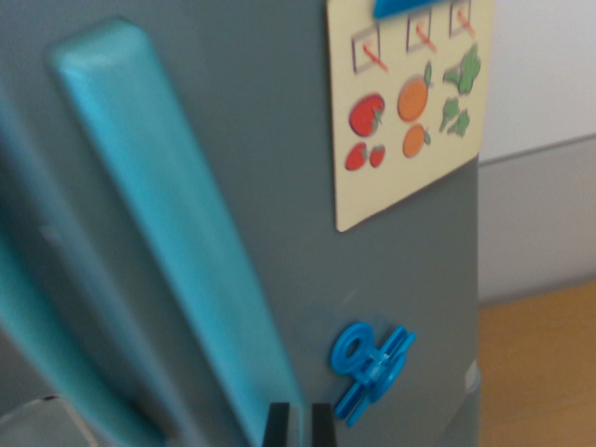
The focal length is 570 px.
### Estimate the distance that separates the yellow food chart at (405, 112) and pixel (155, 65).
Just about 9.8 cm.

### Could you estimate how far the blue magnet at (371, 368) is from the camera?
Maybe 23.1 cm.

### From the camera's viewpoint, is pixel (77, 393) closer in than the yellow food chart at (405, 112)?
No

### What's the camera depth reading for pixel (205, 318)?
Maybe 14.5 cm.

